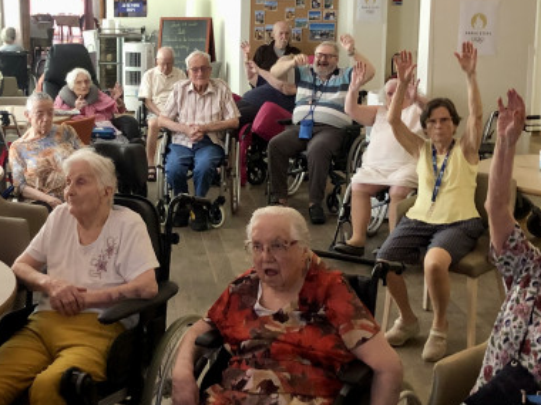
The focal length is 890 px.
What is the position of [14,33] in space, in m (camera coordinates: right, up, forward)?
(-2.92, 1.94, 9.93)

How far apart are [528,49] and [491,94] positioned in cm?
47

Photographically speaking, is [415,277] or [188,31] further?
[188,31]

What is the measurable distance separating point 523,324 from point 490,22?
507cm

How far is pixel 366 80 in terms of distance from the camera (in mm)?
5955

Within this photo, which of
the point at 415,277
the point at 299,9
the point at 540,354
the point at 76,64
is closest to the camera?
the point at 540,354

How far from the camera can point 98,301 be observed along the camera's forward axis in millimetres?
2920

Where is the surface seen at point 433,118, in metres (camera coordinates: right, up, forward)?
(0.79, 0.41, 4.44)

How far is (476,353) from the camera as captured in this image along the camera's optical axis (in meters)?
2.70

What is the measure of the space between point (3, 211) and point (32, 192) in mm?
708

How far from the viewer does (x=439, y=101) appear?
4488 mm

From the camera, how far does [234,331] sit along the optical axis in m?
2.61

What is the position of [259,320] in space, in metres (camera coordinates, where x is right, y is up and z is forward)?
(-0.03, -0.34, 2.59)

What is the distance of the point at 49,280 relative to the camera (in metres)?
2.96

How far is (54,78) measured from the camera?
8323 mm

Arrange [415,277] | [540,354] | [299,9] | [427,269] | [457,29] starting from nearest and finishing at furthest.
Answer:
[540,354] < [427,269] < [415,277] < [457,29] < [299,9]

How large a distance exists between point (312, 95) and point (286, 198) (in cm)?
87

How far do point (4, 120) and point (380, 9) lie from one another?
5511 millimetres

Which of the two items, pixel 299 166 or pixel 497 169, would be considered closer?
pixel 497 169

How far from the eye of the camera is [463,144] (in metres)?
4.42

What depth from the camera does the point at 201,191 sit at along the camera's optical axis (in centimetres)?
664

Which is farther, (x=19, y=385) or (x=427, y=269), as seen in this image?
(x=427, y=269)

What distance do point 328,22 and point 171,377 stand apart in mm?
8223
